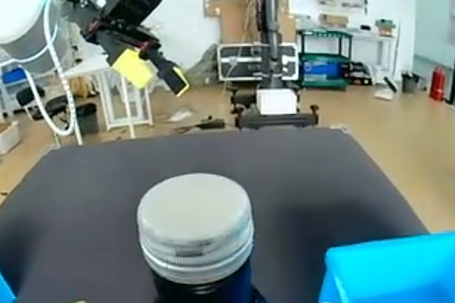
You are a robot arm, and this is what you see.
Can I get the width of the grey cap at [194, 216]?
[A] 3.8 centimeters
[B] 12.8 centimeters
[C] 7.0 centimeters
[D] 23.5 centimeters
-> [A]
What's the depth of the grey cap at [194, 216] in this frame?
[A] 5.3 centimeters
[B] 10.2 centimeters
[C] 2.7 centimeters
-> [B]
